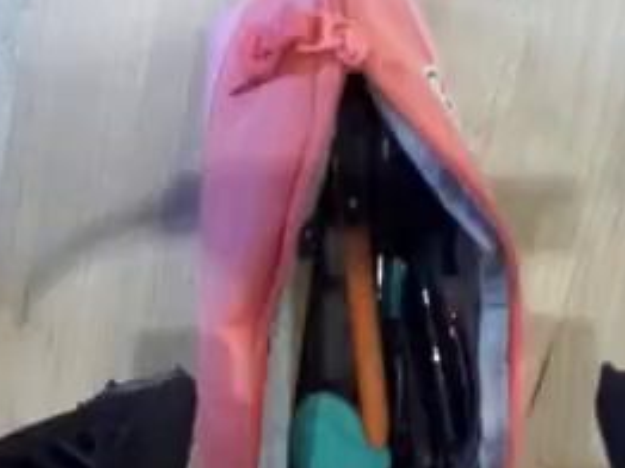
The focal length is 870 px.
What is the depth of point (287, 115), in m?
0.25
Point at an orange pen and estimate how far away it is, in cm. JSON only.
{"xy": [363, 330], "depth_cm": 31.7}
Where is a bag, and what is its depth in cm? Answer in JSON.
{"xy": [256, 280], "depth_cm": 26.6}
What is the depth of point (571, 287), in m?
0.36
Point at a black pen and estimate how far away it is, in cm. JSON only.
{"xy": [432, 352], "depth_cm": 33.1}
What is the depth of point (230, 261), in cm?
27.5
